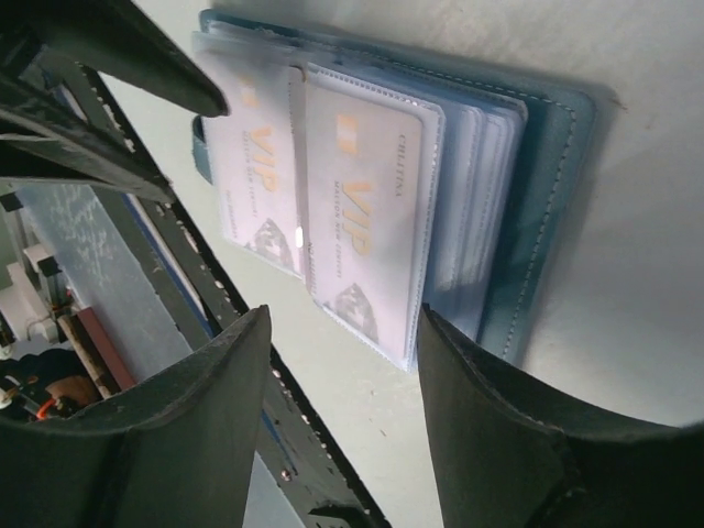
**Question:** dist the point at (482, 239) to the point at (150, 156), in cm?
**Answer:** I'd say 24.6 cm.

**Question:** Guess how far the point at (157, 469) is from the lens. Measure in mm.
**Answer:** That's 60 mm.

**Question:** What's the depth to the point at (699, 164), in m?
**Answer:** 0.097 m from the camera.

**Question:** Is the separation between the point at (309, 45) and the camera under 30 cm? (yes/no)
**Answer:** yes

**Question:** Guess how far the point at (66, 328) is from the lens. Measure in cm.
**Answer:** Maybe 64.0 cm.

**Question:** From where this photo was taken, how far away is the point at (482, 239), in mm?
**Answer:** Its depth is about 126 mm.

